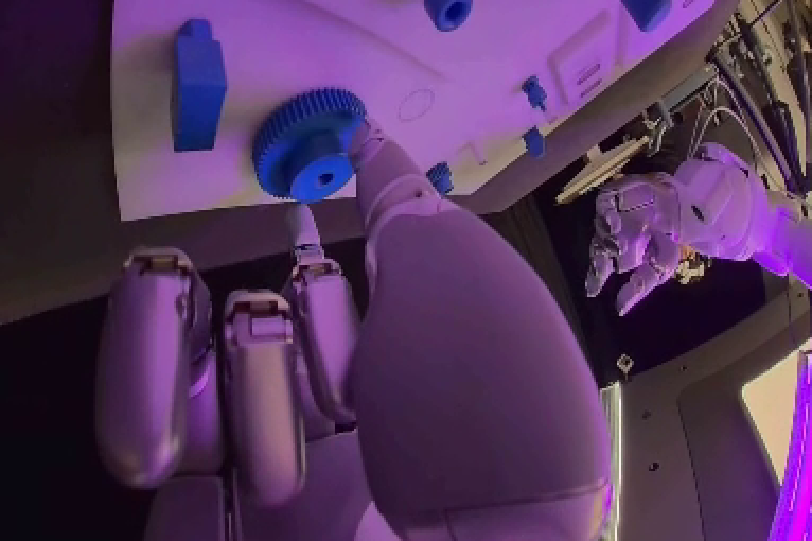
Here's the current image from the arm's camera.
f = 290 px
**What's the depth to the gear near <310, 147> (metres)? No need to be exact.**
I'd estimate 0.12m.

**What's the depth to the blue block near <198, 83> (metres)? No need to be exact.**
I'd estimate 0.06m.

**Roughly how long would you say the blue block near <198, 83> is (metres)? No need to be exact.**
I'd put the blue block near <198, 83> at 0.03m.

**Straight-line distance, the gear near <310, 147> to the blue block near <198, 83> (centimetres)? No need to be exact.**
About 6cm.

